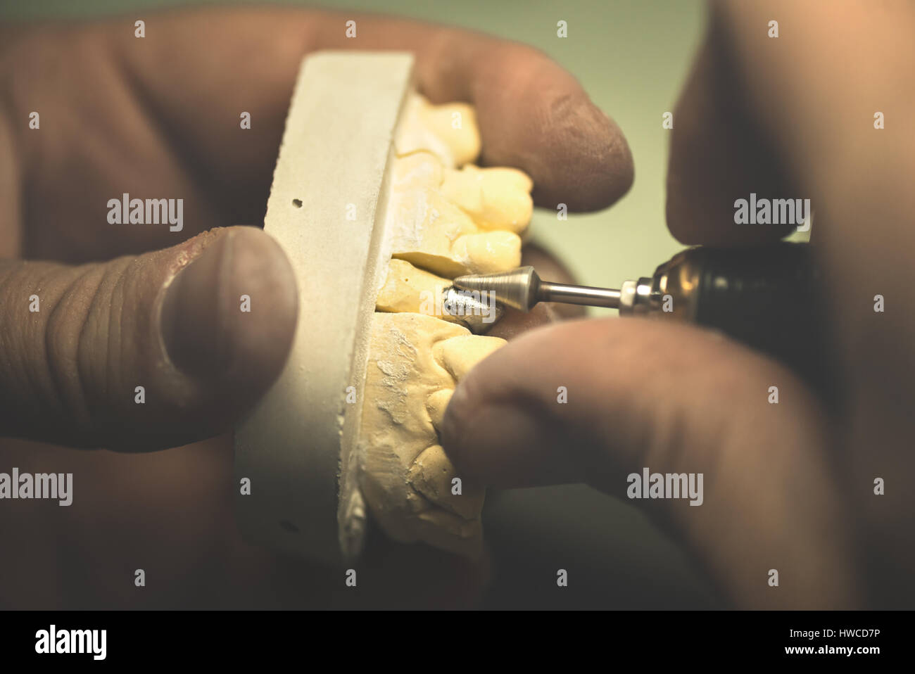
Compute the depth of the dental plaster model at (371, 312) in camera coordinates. Approximately 133 millimeters
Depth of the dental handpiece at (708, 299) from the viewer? Approximately 124 millimeters
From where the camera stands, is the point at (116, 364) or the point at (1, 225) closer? The point at (116, 364)
